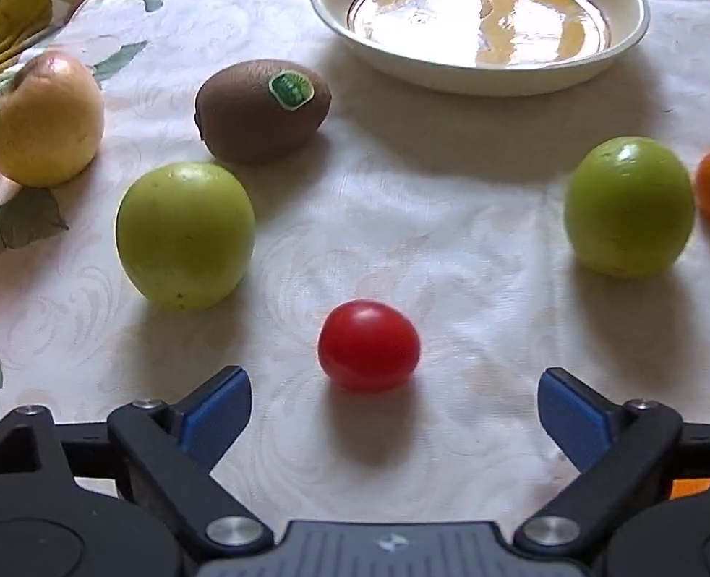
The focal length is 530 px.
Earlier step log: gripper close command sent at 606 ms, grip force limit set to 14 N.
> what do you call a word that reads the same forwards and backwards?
A palindrome
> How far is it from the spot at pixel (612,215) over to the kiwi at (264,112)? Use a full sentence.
The direct distance between the spot at pixel (612,215) and the kiwi at (264,112) works out to 14.6 cm.
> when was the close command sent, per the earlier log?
At 606 ms
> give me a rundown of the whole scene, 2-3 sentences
A black gripper with blue pads on its fingers is open over a pale patterned cloth, with a small shiny red fruit between and just beyond its fingertips. Around it are two round green fruits, a brown fruit with a green sticker and a yellowish-pink fruit on the left. A cream dish sits at the back, and bits of orange show at the right edge.
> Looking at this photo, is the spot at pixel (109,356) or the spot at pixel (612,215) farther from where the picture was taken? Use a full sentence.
In this photo, of the spot at pixel (109,356) and the spot at pixel (612,215), the more distant one is the spot at pixel (109,356).
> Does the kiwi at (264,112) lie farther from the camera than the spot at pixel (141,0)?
Nope.
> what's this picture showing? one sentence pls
An open robot-style gripper facing several pieces of fruit and a cream dish laid out on a light patterned cloth.
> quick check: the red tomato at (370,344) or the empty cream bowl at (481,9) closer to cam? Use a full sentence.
Measured from the camera, the closer of the red tomato at (370,344) and the empty cream bowl at (481,9) is the red tomato.
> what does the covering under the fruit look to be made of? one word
Fabric
